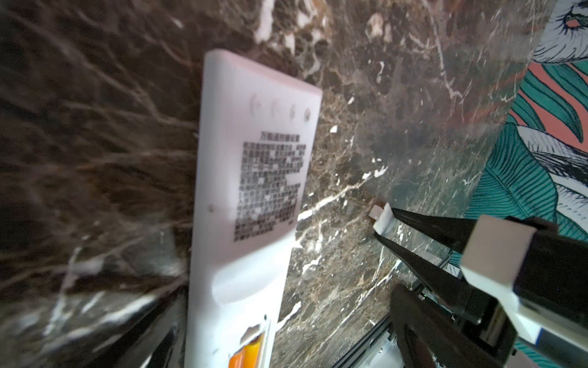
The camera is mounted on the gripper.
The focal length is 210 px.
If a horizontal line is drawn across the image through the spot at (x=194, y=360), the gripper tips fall above it.
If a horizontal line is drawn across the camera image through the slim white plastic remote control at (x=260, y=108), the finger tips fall below it.
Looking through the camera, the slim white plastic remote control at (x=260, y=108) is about 8 cm away.
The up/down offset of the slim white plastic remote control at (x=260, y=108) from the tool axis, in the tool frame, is 7 cm up.
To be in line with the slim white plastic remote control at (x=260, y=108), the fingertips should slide 1 cm to the left.
